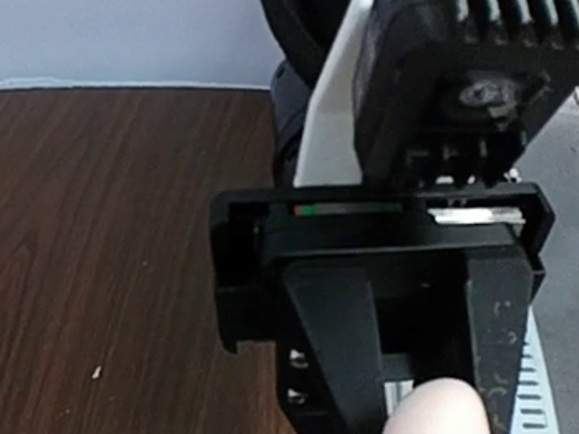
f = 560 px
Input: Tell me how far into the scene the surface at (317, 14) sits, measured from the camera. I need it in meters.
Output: 0.180
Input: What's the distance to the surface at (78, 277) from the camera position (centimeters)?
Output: 40.6
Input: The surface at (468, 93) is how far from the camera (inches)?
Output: 3.6
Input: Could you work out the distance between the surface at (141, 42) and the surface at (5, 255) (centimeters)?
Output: 32.8
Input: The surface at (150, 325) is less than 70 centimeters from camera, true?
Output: Yes.
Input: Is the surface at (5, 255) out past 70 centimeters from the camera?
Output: No.
